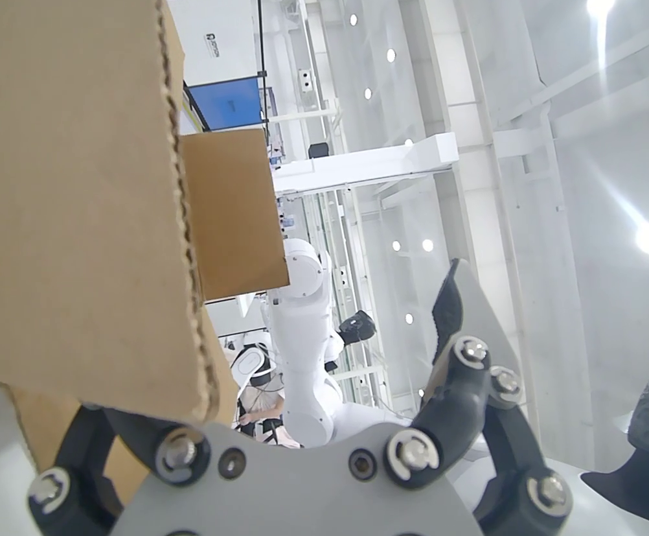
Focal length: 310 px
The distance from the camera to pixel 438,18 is 447.6 cm.
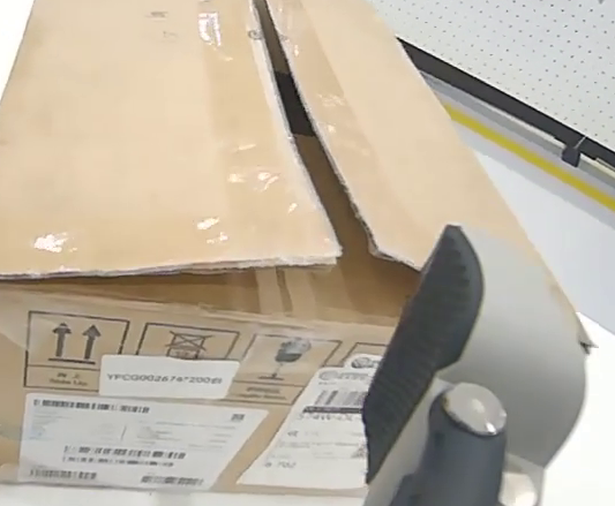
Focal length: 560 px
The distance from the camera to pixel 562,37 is 221.0 cm.
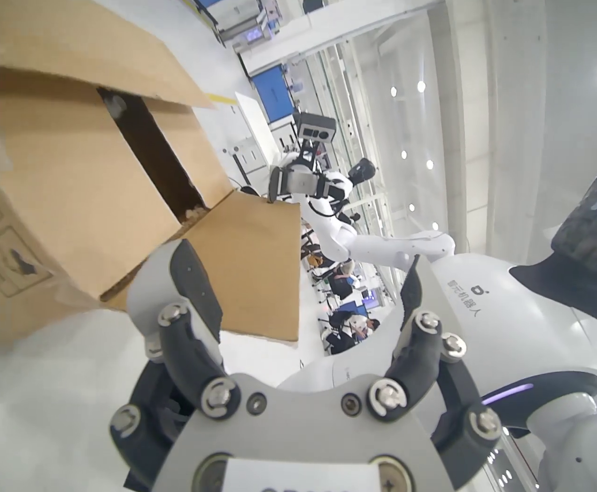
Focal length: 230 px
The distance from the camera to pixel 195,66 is 279.3 cm.
